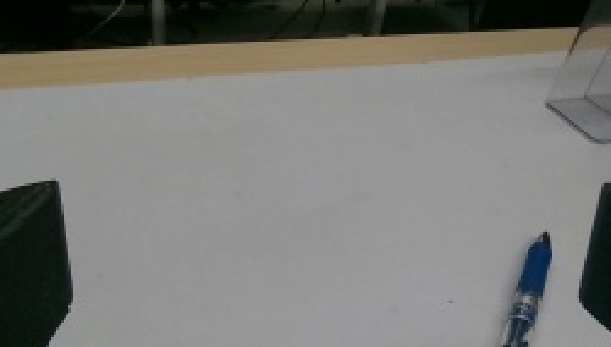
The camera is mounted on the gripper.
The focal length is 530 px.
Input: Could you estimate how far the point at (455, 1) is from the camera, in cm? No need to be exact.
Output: ~250 cm.
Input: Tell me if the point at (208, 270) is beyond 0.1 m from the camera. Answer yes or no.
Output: Yes.
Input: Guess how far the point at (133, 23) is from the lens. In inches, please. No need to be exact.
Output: ~75 in.
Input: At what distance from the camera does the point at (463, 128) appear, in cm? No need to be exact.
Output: ~38 cm.
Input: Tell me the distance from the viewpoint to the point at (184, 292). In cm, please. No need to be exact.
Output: ~23 cm.
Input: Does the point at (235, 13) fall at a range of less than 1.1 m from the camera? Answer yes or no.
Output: No.
